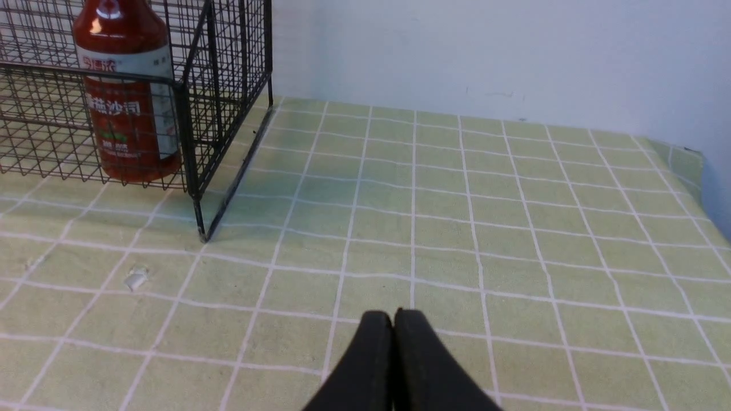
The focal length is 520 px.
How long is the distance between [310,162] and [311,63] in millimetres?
139

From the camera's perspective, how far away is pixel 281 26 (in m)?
0.53

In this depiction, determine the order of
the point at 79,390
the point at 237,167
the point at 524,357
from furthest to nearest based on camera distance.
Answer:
the point at 237,167 → the point at 524,357 → the point at 79,390

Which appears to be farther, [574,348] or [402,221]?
[402,221]

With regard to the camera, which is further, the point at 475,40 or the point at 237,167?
the point at 475,40

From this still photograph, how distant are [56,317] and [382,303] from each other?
197 millimetres

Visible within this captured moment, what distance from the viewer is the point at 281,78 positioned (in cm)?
56.6

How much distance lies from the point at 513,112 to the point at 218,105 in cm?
32.9

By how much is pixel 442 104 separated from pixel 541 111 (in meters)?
0.11

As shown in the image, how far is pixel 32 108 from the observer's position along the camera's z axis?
0.51m

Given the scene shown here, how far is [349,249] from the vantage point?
383 millimetres

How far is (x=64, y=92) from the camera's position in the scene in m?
0.53

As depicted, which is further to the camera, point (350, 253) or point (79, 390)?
point (350, 253)

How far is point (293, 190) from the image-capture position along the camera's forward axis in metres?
0.44

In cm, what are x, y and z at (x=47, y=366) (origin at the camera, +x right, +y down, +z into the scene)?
(-18.0, 8.3, 28.4)

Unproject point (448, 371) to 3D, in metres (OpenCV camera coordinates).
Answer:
(0.012, 0.026, 0.087)

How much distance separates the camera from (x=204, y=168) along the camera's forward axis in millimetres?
366

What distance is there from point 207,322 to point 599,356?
24.1 cm

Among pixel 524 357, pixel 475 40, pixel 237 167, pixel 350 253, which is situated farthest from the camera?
pixel 475 40

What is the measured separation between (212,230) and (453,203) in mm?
196

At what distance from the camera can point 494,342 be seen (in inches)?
12.77

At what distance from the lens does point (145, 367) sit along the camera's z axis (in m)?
0.29

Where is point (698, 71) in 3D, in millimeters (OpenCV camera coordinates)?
(328, -146, 530)
